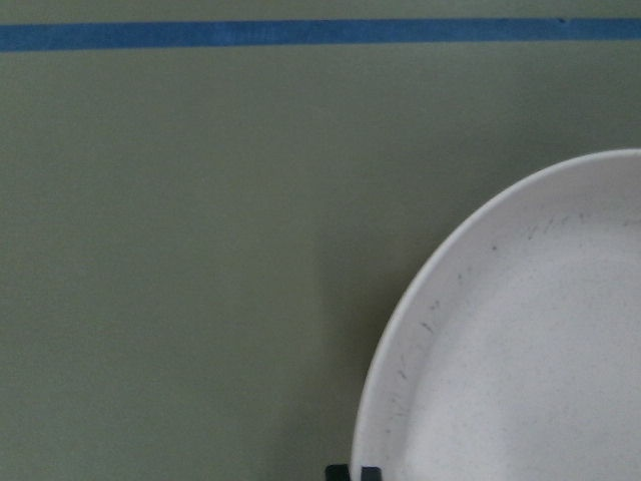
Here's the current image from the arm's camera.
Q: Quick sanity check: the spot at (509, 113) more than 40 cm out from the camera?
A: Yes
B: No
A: B: No
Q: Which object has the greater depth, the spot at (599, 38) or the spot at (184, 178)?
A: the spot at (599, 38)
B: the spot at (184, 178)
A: A: the spot at (599, 38)
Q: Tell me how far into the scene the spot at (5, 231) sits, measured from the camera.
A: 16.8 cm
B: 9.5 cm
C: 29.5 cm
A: A: 16.8 cm
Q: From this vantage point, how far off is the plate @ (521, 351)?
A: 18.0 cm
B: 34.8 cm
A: A: 18.0 cm
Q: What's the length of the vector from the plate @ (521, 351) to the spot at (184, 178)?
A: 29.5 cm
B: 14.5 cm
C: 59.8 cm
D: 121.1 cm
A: B: 14.5 cm
